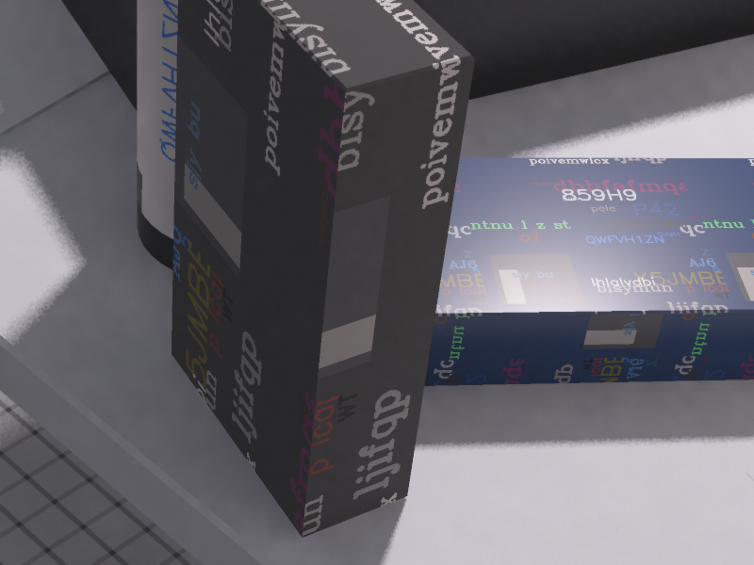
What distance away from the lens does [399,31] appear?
453 millimetres

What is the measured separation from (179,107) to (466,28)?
0.208 meters

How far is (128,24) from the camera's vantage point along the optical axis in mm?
686

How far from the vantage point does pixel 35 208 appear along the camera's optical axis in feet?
2.147

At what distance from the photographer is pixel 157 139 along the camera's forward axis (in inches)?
23.70

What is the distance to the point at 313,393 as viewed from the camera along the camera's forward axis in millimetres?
502

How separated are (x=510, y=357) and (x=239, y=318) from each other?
0.356 feet

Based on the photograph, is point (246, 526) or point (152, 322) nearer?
point (246, 526)

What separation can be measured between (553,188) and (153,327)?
0.156m

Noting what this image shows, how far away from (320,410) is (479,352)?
3.97 inches

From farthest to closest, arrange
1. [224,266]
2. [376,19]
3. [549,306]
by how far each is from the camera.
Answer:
1. [549,306]
2. [224,266]
3. [376,19]

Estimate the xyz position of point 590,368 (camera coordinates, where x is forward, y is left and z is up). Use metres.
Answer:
(0.604, -0.075, -0.030)

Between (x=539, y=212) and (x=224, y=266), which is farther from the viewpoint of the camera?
(x=539, y=212)

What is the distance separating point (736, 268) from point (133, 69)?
0.255 metres

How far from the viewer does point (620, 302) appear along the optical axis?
591mm

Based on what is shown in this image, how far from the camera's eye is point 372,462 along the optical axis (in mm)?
538

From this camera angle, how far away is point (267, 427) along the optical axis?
542 millimetres

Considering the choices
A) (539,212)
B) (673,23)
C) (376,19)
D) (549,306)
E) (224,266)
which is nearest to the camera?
(376,19)

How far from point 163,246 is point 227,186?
0.123 metres

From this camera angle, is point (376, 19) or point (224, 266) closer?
point (376, 19)

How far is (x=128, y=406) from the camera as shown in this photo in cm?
58.0

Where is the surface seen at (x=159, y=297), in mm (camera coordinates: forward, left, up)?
(623, 79, -5)

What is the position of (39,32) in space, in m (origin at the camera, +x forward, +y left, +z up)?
(0.741, 0.146, 0.108)
